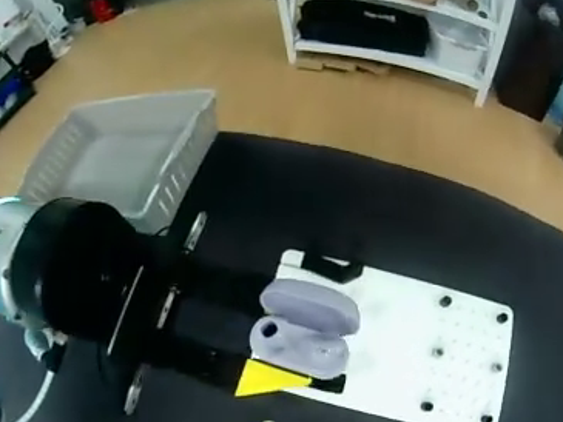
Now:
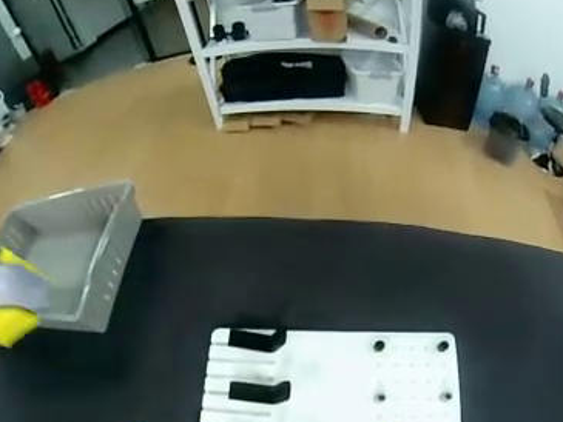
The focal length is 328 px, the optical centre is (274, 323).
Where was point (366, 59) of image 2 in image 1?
[452, 26]
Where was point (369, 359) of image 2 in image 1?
[434, 312]
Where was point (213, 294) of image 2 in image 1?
[285, 216]
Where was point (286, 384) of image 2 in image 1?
[356, 317]
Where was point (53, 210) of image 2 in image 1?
[120, 111]
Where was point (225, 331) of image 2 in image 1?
[298, 254]
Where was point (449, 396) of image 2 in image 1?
[499, 368]
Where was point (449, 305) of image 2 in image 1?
[513, 281]
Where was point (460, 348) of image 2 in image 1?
[516, 325]
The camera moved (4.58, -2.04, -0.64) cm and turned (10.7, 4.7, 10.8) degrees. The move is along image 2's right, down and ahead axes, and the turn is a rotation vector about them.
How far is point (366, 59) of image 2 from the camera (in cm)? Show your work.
Same point in image 1: (452, 26)
Lens distortion: too large to triangulate
Depth by eye ≈ 140.0 cm
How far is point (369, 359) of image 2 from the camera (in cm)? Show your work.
Same point in image 1: (434, 312)
Lens distortion: too large to triangulate
Depth by eye ≈ 36.1 cm
